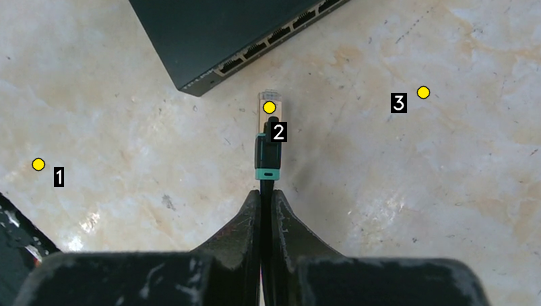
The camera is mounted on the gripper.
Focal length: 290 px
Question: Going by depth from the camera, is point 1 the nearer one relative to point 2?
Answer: no

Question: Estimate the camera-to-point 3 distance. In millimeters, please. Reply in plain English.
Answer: About 149 millimetres from the camera.

